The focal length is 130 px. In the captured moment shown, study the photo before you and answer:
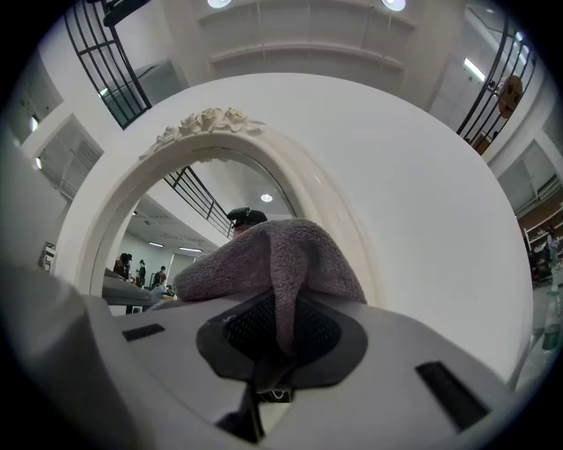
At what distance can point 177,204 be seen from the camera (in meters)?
2.545

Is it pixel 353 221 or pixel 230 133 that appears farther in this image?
pixel 230 133

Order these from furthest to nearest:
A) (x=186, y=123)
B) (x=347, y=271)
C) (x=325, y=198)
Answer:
(x=186, y=123)
(x=325, y=198)
(x=347, y=271)

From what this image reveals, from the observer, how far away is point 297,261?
0.090 m

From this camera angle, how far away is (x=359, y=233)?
10.0 cm

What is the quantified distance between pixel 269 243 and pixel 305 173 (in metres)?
0.081

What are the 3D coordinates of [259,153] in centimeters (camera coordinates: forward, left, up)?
(16.6, 3.1, 9.5)

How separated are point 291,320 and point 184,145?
349 mm

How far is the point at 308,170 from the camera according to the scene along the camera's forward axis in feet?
0.432

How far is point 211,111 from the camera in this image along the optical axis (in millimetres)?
195

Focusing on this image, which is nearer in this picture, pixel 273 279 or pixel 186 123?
pixel 273 279

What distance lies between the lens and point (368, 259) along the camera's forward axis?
0.295ft

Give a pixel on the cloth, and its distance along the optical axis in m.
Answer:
(272, 264), 0.092 m

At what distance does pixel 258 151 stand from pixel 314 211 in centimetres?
12.1

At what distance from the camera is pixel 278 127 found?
0.594 ft

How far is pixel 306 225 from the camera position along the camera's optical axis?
3.66 inches

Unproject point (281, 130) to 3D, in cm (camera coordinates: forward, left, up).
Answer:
(17.5, 0.3, 13.9)

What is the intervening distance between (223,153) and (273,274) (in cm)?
25.3
